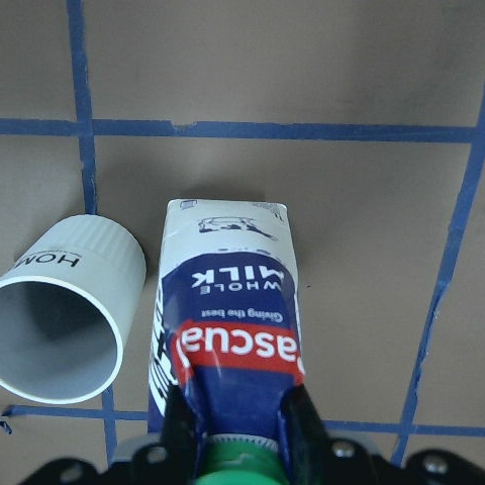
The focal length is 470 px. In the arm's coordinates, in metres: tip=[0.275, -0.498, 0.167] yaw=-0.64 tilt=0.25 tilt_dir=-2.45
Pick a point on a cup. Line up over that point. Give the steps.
Cup: pixel (44, 330)
Where the gripper would land: (235, 411)
Offset right in the picture: about -0.122 m
Offset up in the picture: about -0.049 m, after correcting for the viewing angle (in raw pixels, the point is above the landing spot)
Picture right, in the arm's axes = (cos(yaw), sin(yaw)) = (cos(-0.64), sin(-0.64)) = (0.802, -0.597)
Picture up, in the arm's axes = (-sin(yaw), cos(yaw)) = (0.597, 0.802)
Move = offset right * picture right + offset up * picture up = -0.122 * (0.802, -0.597) + (-0.049) * (0.597, 0.802) = (-0.127, 0.034) m
New position = tip + move = (0.275, -0.498) + (-0.127, 0.034) = (0.148, -0.464) m
Length of the move = sqrt((-0.127)^2 + 0.034^2) = 0.131 m
Lined up before the move (within 0.02 m)? 0.131 >= 0.02, so no
